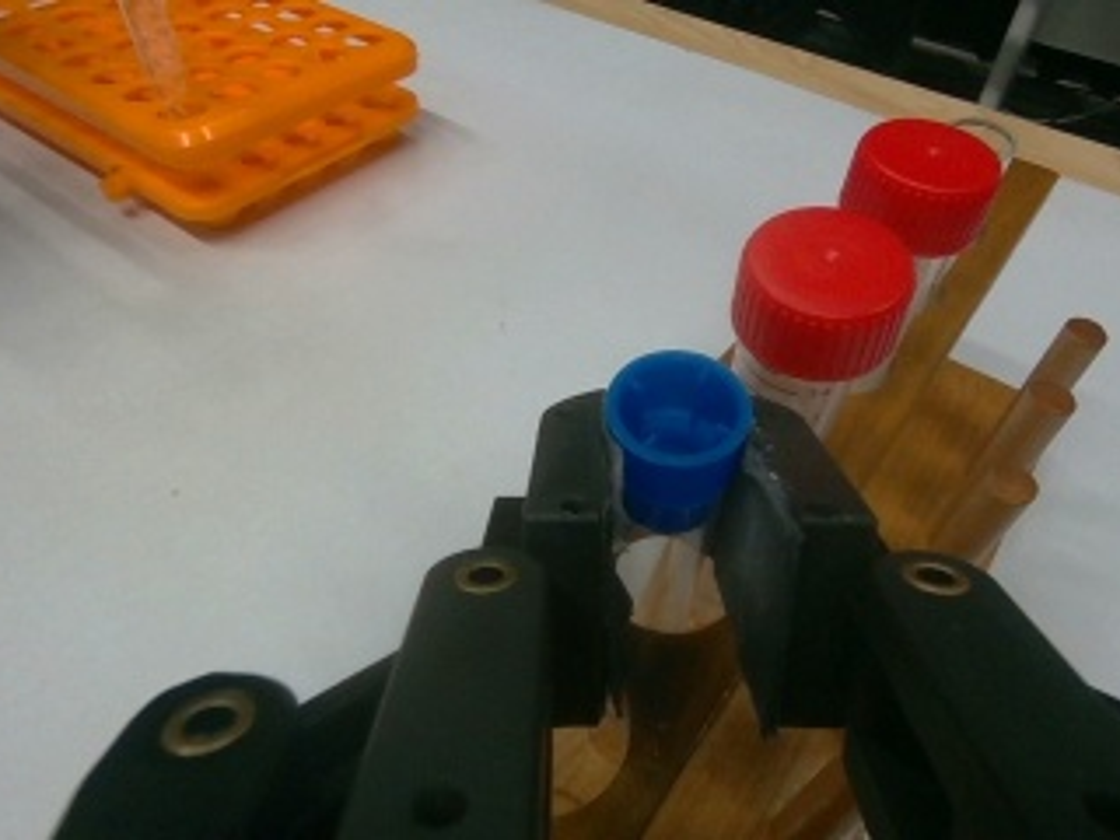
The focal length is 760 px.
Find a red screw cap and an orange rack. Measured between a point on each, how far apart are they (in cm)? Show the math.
Red screw cap: pixel (824, 278), depth ≈ 8.9 cm
Orange rack: pixel (285, 99), depth ≈ 29.5 cm
Offset in the image plane ≈ 18.2 cm
Depth offset = 29.5 - 8.9 = 20.6 cm
Total distance = sqrt(offset in the image plane^2 + depth offset^2) = sqrt(18.2^2 + 20.6^2) = 27.5 cm
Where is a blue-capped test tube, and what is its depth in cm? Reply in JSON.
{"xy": [677, 411], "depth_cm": 9.1}
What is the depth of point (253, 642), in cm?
19.4
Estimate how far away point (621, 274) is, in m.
0.303
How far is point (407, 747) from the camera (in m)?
0.051
